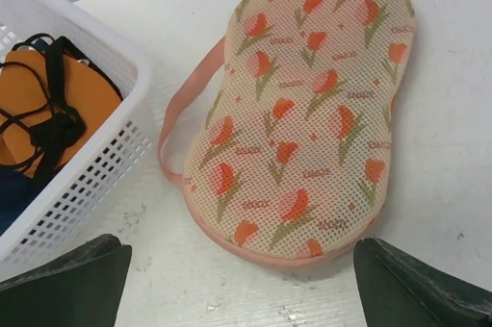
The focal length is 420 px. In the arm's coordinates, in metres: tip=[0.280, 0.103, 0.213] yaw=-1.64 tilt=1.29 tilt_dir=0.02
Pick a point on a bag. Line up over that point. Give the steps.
Bag: at (282, 179)
Spot straight below the gripper: (320, 315)
Offset right in the image ~ -0.019 m
Offset up in the image ~ 0.107 m
Image right, in the arm's axes = (cos(yaw), sin(yaw)) = (cos(-1.64), sin(-1.64)) = (-0.069, -0.998)
Image up, in the arm's axes = (-sin(yaw), cos(yaw)) = (0.998, -0.069)
Move = offset right * image right + offset up * image up = -0.019 * (-0.069, -0.998) + 0.107 * (0.998, -0.069) = (0.108, 0.012) m
Target = tip + move = (0.280, 0.103) + (0.108, 0.012) = (0.388, 0.115) m
Distance to move = sqrt(0.108**2 + 0.012**2) = 0.109 m
Lined up before moving (within 0.02 m)? 0.109 >= 0.02, so no
